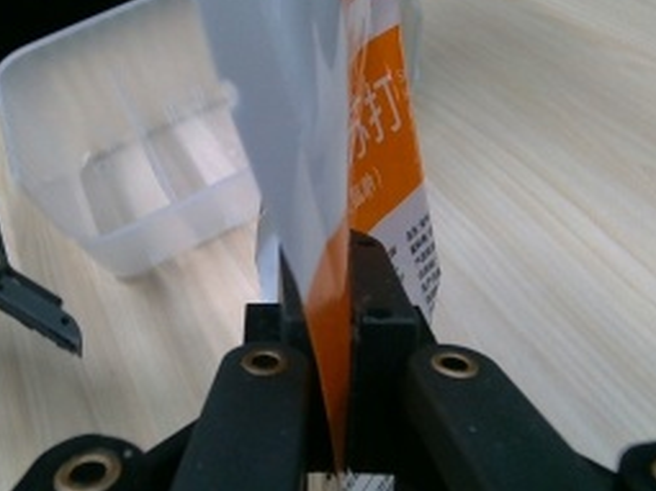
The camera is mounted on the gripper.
Q: From the camera's point of view, is the plastic container @ (150, 178) or point (302, 448) farther away?
A: the plastic container @ (150, 178)
Q: How far does the camera sit from point (34, 106)?
A: 33.9 cm
Q: Find the distance between point (518, 271) and the camera.
A: 31.1 cm
Q: Let me check the distance from the plastic container @ (150, 178) to point (119, 240).
A: 10.2 cm
